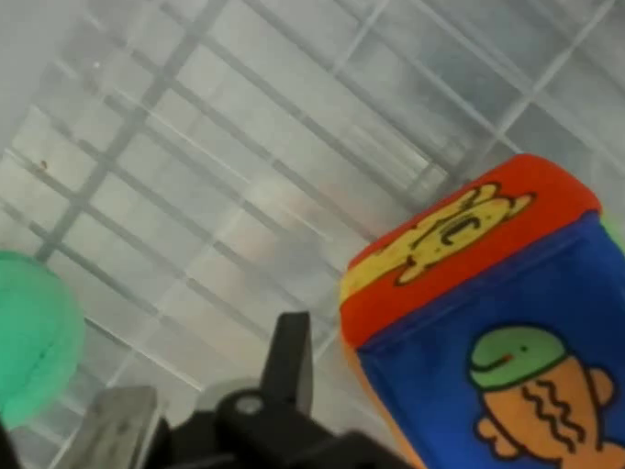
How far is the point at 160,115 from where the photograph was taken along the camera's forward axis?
0.25 meters

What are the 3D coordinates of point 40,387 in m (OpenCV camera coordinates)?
(-0.088, 0.050, 0.228)

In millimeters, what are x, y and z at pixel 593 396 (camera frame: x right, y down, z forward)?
(69, 40, 157)

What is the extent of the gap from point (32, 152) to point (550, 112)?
0.18 m

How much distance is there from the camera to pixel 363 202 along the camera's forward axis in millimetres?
246

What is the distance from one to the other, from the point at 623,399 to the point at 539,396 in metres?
0.02

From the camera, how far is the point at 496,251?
6.41 inches

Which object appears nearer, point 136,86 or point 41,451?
point 136,86

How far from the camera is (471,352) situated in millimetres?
159

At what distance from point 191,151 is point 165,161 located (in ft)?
0.03

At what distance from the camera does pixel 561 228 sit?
15.3 centimetres

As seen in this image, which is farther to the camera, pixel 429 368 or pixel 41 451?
pixel 41 451

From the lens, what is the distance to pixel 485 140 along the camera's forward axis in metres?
0.23

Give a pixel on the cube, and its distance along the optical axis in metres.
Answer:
(516, 323), 0.157 metres

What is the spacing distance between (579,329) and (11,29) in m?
0.21

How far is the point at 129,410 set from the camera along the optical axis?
0.11 meters

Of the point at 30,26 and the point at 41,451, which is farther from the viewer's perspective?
the point at 41,451

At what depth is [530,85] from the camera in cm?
22.6
